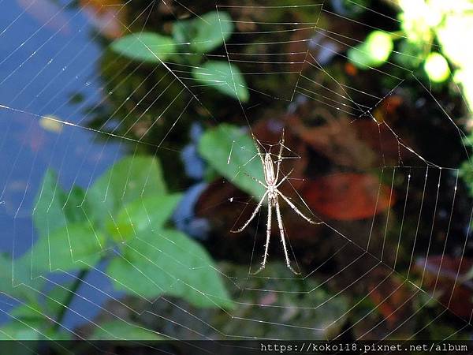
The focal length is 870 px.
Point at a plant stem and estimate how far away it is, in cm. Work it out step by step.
Location: (69, 298)
Edge pixels: (54, 330), (85, 269)
Apparent size = √((85 − 54)² + (330 − 269)²) = 68 px
True size ≈ 3.3 cm
Depth = focal length × true size / apparent size = 870 × 3.3 / 68 = 42.2 cm
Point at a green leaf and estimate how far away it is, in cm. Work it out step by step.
Location: (168, 270)
Edge pixels: (114, 259), (223, 285)
Apparent size = √((223 − 114)² + (285 − 259)²) = 112 px
True size ≈ 5.4 cm
Depth = focal length × true size / apparent size = 870 × 5.4 / 112 = 41.9 cm
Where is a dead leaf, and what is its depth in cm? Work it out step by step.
Location: (348, 196)
Edge pixels: (302, 194), (395, 198)
Apparent size = √((395 − 302)² + (198 − 194)²) = 93 px
True size ≈ 5.0 cm
Depth = focal length × true size / apparent size = 870 × 5.0 / 93 = 46.8 cm
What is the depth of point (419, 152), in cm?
46.1
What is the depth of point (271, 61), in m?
0.457
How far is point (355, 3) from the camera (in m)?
0.452
